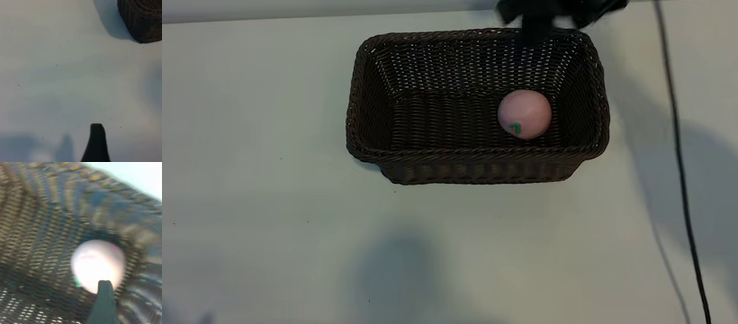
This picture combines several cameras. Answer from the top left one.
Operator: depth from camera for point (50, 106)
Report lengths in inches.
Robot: 10.6 inches.
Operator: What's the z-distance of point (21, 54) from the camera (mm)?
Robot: 313 millimeters.
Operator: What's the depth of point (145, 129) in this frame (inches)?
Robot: 10.4 inches.
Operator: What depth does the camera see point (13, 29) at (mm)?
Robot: 341 millimeters.
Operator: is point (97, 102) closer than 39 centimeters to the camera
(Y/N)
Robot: Y.
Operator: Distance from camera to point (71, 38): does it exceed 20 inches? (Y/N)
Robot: N.
